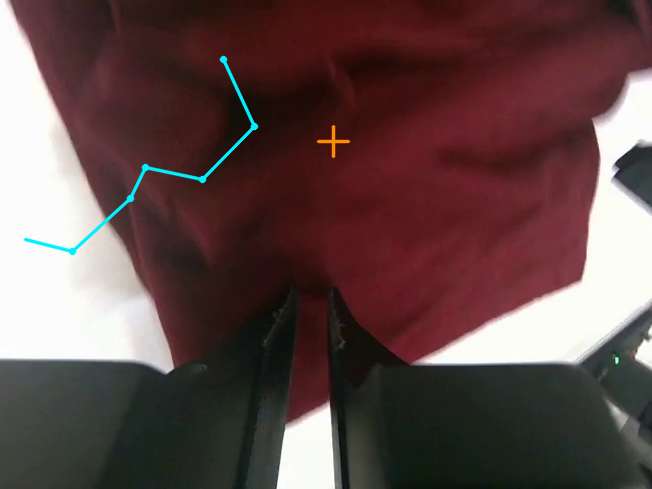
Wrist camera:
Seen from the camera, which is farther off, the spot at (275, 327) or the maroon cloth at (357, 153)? Checking the spot at (275, 327) against the maroon cloth at (357, 153), the farther from the camera turns out to be the maroon cloth at (357, 153).
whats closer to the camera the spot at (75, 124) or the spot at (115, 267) Comparing how far the spot at (75, 124) and the spot at (115, 267) are from the camera, the nearer is the spot at (75, 124).
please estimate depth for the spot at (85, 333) In camera coordinates, the spot at (85, 333) has a depth of 13.1 centimetres.
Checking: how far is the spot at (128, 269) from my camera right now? From the viewpoint of this photo, the spot at (128, 269) is 12.8 centimetres away.
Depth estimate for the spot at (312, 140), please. In this image, the depth of the spot at (312, 140) is roughly 11.7 centimetres.
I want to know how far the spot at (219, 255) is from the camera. The spot at (219, 255) is at a depth of 12.1 centimetres.
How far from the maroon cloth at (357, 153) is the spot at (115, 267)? distance from the spot at (115, 267) to the maroon cloth at (357, 153) is roughly 8.4 centimetres
